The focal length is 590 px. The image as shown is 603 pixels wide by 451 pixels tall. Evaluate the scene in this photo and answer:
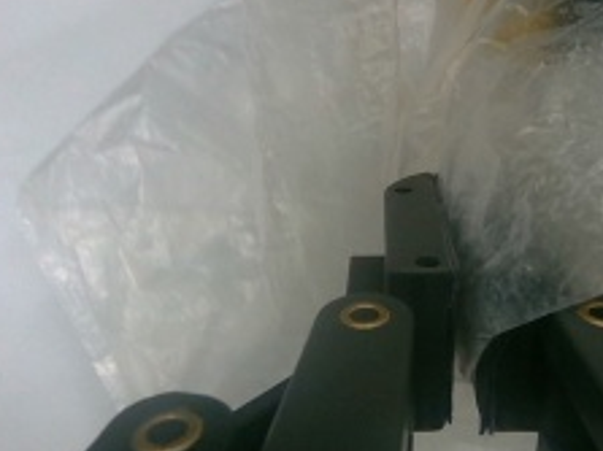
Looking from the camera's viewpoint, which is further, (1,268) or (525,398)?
(1,268)

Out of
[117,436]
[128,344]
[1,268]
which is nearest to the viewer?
[117,436]

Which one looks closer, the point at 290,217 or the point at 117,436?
the point at 117,436

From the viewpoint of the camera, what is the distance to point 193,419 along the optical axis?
65 mm

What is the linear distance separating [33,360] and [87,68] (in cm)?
9.2

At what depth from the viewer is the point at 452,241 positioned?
9.1 centimetres

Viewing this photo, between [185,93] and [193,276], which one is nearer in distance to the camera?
[193,276]

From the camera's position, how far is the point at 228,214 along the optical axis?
0.16 meters

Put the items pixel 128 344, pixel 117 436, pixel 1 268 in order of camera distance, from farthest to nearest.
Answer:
pixel 1 268 > pixel 128 344 > pixel 117 436

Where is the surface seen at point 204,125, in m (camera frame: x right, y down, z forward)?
(-0.026, -0.028, 0.170)

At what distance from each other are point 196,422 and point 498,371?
0.04 m

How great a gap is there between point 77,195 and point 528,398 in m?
0.12

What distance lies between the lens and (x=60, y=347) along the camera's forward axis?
0.476ft

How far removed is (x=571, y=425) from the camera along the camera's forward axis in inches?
2.67

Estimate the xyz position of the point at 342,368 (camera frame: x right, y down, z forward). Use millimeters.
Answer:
(5, 17, 68)

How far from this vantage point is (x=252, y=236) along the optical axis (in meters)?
0.15

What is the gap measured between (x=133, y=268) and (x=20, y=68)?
0.283 ft

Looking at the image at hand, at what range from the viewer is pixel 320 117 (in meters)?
0.16

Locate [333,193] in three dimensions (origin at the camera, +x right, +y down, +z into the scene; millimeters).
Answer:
(9, -8, 152)

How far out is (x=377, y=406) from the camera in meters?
0.06

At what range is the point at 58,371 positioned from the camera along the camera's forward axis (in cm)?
14.5
